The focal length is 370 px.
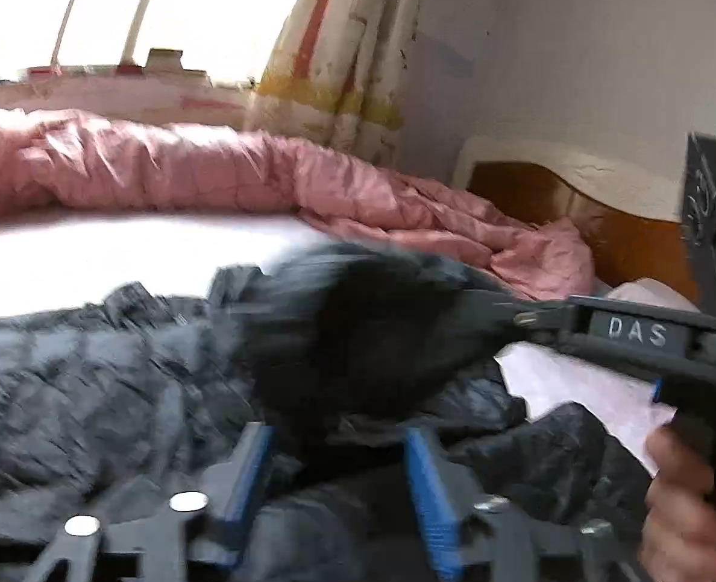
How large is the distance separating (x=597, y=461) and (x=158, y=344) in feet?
1.119

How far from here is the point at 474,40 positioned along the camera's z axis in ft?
4.466

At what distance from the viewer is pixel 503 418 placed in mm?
266

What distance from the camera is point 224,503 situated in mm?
68

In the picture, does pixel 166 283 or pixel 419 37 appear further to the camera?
pixel 419 37

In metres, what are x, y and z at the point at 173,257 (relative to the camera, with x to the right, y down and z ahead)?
(-0.271, -0.056, 0.501)

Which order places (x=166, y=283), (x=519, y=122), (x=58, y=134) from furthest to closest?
(x=519, y=122), (x=58, y=134), (x=166, y=283)

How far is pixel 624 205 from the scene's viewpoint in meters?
1.021

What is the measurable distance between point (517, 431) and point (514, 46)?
1.770 metres

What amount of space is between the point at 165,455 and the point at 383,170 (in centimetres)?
98.9

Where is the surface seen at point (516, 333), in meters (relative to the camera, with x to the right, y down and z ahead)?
(0.070, 0.017, 0.151)

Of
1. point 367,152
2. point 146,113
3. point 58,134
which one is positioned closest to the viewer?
point 58,134

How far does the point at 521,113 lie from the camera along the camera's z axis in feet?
4.405

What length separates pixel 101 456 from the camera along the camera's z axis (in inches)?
5.40

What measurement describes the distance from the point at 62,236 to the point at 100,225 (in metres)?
0.096

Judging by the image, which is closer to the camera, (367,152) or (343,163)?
(343,163)

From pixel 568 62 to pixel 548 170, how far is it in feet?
1.712

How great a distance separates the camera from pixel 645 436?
0.356 meters

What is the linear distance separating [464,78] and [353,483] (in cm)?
172.9

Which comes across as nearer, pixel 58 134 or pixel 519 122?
pixel 58 134

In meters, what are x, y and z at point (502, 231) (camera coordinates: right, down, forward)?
(0.369, -0.159, 0.890)

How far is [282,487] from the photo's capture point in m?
0.148

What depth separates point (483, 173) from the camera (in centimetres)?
149.1
